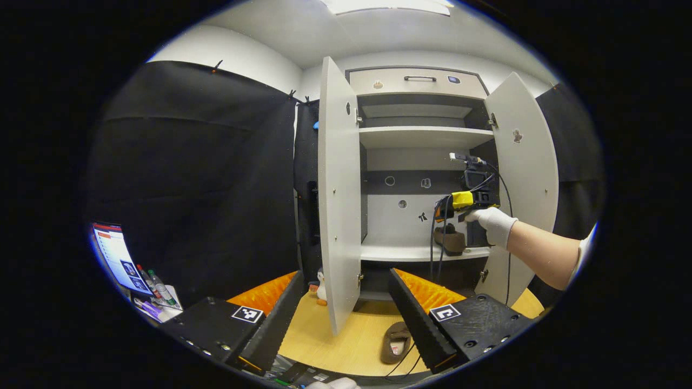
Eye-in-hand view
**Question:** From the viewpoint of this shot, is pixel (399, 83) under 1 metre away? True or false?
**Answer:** true

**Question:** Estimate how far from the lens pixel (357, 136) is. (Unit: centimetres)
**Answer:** roughly 47.2 centimetres

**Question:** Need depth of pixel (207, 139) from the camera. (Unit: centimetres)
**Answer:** roughly 55.9 centimetres

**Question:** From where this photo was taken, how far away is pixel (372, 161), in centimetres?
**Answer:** roughly 76.6 centimetres

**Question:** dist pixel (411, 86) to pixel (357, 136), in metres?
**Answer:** roughly 0.289 metres

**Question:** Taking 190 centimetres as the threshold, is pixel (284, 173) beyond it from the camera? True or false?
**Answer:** false

